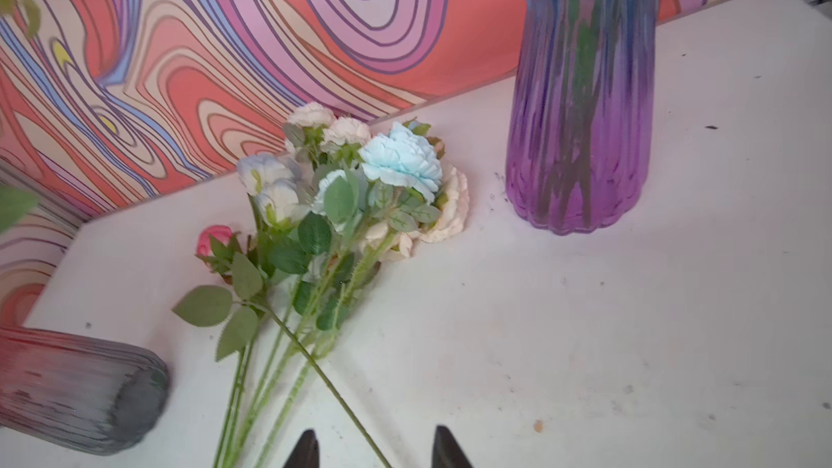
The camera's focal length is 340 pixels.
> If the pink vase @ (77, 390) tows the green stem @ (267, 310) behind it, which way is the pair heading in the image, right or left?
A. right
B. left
B
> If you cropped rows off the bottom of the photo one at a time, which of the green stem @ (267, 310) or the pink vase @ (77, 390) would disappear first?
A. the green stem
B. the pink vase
B
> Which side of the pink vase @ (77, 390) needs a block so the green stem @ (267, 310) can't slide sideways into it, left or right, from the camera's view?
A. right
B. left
A
